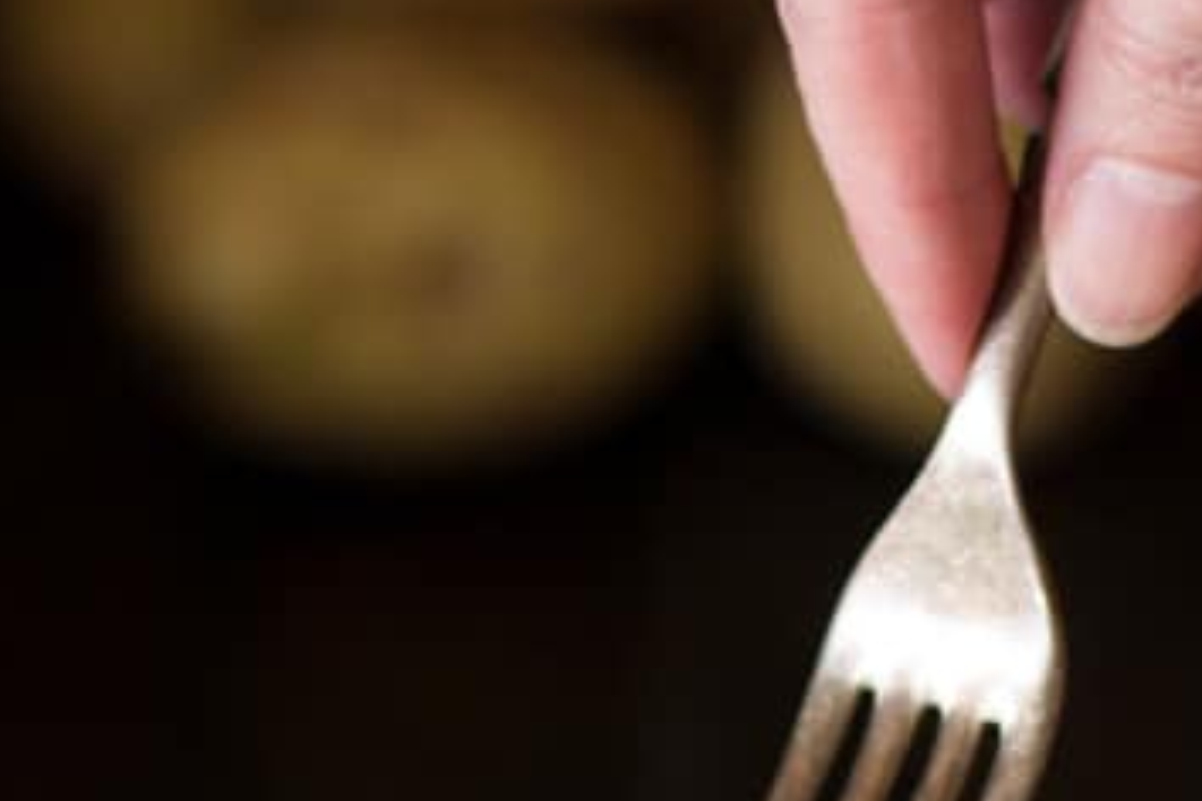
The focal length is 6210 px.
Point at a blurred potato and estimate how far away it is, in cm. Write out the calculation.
Pixel: (419, 242)
Opposite edges: (117, 269), (718, 205)
Apparent span = √((718 − 117)² + (269 − 205)²) = 604 px
Physical span ≈ 8.7 cm
Depth = focal length × physical span ÷ apparent span = 6210 × 8.7 ÷ 604 = 89.4 cm
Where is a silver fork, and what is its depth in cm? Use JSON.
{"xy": [932, 680], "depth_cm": 54.3}
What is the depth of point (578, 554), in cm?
87.9
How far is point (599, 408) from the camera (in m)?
0.911
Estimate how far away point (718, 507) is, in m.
0.893
